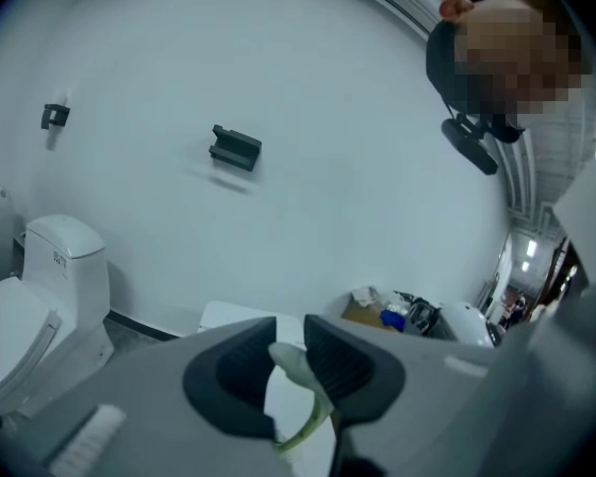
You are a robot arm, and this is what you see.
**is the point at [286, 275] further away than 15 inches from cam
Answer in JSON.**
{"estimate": true}

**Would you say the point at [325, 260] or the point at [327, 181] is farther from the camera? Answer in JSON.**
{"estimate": "point at [325, 260]"}

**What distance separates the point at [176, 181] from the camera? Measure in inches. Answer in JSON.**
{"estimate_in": 20.3}

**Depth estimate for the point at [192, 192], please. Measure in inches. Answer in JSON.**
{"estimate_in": 21.4}

